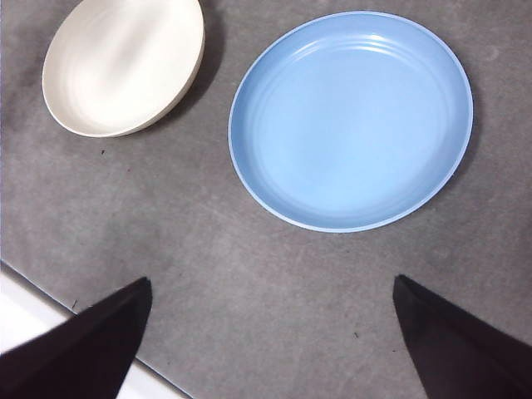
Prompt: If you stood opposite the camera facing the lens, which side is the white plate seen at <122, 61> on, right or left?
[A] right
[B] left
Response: [A]

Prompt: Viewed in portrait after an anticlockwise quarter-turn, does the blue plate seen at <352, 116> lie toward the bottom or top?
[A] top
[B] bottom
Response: [A]

